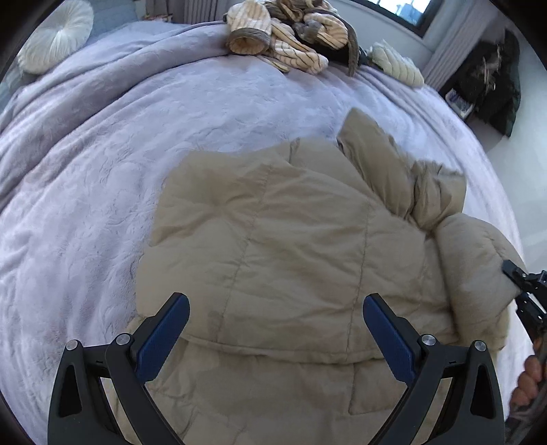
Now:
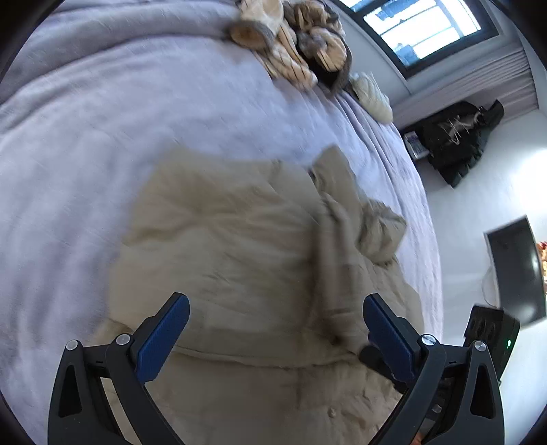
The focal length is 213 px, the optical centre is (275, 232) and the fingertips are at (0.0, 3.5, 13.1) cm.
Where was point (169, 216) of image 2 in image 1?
[186, 213]
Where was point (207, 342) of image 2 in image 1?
[229, 333]
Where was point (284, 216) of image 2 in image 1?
[306, 187]
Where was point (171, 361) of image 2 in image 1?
[195, 355]
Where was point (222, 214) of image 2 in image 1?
[237, 200]
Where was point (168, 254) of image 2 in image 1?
[187, 248]
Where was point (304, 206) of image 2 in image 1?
[329, 173]
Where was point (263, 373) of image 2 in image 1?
[304, 370]
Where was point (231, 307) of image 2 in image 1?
[255, 293]
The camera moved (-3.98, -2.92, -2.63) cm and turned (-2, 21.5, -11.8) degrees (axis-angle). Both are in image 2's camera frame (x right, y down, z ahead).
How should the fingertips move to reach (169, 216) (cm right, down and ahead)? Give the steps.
Same point in image 1: (186, 213)
Lens distortion: small
Corrected for the turn = (186, 213) rotated by (2, -21.5, 11.8) degrees = (77, 166)
Shift in x = 77 - 169 = -92 px
Pixels from centre = 77 - 275 = -198 px
Depth = (focal length * move right - pixels from centre * move ahead) / shift = (213 * (-3.98) - (-198) * (-2.63)) / (-92) = (-847.74 - 520.74) / (-92) = -1368.48 / (-92) = 14.9 cm
Right of the camera ~ -8.2 cm
Down from the camera ~ -1.3 cm
Offset = (right, down, depth) - fingertips = (-8.2, -1.3, 14.9) - (0.0, 3.5, 13.1) = (-8.2, -4.8, 1.8) cm
If I closed now, would that point be between the fingertips? no
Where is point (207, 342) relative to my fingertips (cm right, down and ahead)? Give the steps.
Same point in image 1: (229, 333)
Lens distortion: noticeable, but triangulation still works here
Corrected for the turn = (229, 333) rotated by (2, -21.5, 11.8) degrees = (111, 320)
Shift in x = 111 - 207 = -96 px
Pixels from centre = 111 - 275 = -164 px
Depth = (focal length * move right - pixels from centre * move ahead) / shift = (213 * (-3.98) - (-164) * (-2.63)) / (-96) = (-847.74 - 431.32) / (-96) = -1279.06 / (-96) = 13.3 cm
Right of the camera ~ -4.9 cm
Down from the camera ~ 7.9 cm
Offset = (right, down, depth) - fingertips = (-4.9, 7.9, 13.3) - (0.0, 3.5, 13.1) = (-4.9, 4.4, 0.2) cm
If I closed now, would that point be between the fingertips? no
